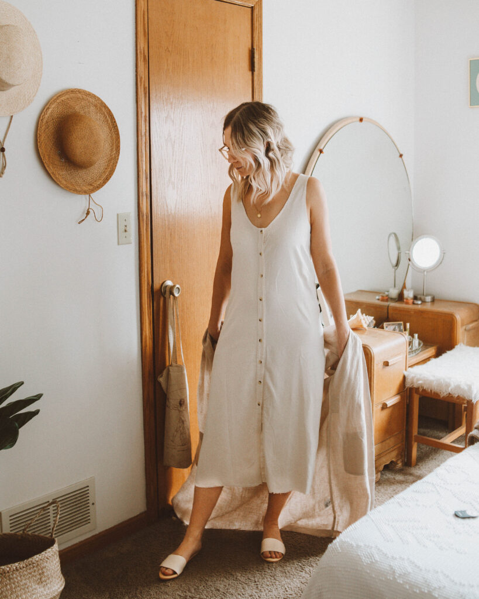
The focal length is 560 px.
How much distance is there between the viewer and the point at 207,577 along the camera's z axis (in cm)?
183

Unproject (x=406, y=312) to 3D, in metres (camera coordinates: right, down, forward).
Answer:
(0.93, 0.07, 3.09)

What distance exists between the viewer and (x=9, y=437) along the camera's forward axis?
1433mm

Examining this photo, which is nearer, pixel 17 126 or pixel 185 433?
pixel 17 126

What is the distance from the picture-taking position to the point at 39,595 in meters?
1.42

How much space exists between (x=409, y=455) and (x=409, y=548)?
5.13ft

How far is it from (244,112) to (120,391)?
1063 millimetres

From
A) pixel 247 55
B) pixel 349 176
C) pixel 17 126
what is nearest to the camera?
pixel 17 126

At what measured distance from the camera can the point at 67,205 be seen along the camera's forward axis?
5.93 feet

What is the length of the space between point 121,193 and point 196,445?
1085mm

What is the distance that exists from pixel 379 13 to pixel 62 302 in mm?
2414

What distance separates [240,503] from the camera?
219 centimetres

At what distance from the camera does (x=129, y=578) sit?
1.82m

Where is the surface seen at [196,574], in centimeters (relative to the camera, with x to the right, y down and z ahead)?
(-14, 91, 185)

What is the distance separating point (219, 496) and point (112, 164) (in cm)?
122

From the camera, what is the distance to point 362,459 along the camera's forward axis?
6.28 ft

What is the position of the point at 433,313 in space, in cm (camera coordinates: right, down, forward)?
(105, 8, 300)

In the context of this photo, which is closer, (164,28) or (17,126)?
(17,126)

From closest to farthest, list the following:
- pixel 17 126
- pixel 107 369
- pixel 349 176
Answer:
pixel 17 126, pixel 107 369, pixel 349 176

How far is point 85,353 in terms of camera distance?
1906mm

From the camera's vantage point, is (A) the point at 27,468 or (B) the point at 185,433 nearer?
(A) the point at 27,468

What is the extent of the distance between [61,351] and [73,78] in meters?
0.88

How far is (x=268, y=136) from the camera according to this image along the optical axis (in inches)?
68.3
